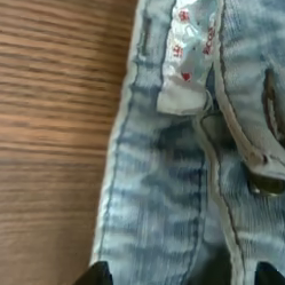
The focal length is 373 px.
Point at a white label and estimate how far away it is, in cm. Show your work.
Location: (192, 39)
Opposite edges: (169, 31), (212, 38)
Span in pixels = sqrt((212 - 169)^2 + (38 - 31)^2) = 44 px
Actual span ≈ 1.4 cm
Depth = focal length * actual span / span in pixels = 373 * 1.4 / 44 = 11.9 cm
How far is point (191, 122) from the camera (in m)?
0.125
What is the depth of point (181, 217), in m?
0.132
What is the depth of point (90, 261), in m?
0.137
